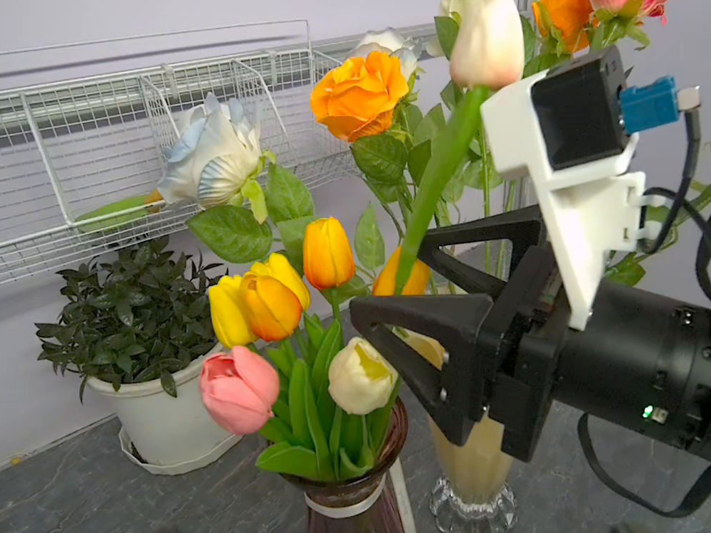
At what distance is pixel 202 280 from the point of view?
0.57 metres

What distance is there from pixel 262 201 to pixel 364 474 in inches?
7.24

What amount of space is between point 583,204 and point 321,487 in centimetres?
22.7

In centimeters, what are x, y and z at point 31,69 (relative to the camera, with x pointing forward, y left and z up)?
(52.7, 33.3, 19.1)

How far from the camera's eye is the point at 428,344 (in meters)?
0.24

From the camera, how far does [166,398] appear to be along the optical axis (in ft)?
1.71

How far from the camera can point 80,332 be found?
50.2 cm

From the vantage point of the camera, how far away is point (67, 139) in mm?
565

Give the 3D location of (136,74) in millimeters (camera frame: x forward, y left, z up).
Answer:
(557, 241, 199)

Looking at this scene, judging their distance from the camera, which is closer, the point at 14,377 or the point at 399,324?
the point at 399,324

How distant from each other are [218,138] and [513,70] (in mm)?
199

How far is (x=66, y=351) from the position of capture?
0.51 m

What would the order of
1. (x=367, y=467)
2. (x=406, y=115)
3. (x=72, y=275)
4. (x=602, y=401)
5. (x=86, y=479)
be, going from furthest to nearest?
(x=86, y=479) > (x=72, y=275) > (x=406, y=115) > (x=367, y=467) > (x=602, y=401)

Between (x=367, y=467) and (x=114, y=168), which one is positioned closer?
(x=367, y=467)

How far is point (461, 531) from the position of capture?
1.566 ft

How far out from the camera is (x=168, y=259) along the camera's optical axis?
1.853 ft

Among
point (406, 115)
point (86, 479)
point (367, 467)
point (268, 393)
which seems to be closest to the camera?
point (268, 393)

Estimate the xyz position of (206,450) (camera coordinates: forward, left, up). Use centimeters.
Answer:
(58.0, 17.4, -20.5)

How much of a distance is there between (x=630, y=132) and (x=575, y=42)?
1.030 feet

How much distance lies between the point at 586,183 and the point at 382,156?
9.84 inches

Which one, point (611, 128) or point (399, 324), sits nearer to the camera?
point (611, 128)

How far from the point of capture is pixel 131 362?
1.632 ft

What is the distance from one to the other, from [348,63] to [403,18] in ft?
1.32
